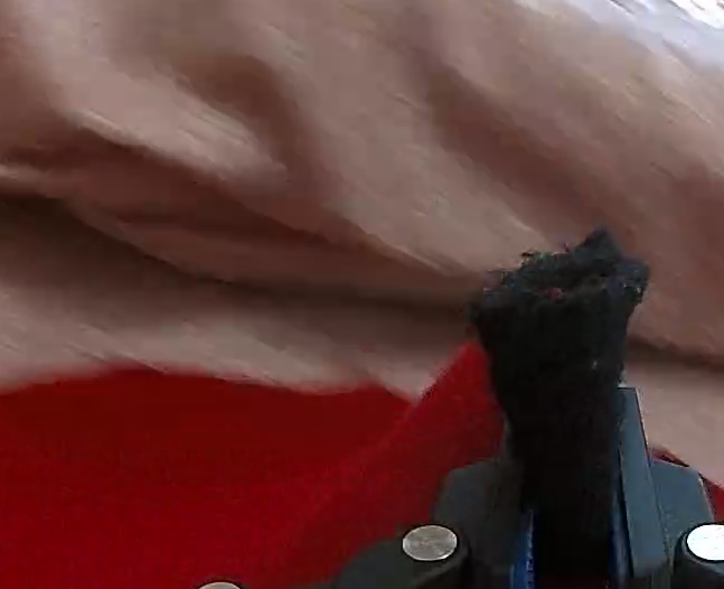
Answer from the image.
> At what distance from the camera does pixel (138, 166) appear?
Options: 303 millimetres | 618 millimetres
303 millimetres
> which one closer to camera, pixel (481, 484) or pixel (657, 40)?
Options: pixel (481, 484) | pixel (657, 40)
pixel (481, 484)
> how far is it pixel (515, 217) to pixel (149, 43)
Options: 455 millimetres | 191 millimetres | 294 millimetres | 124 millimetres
191 millimetres
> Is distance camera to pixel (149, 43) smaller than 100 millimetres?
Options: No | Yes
No
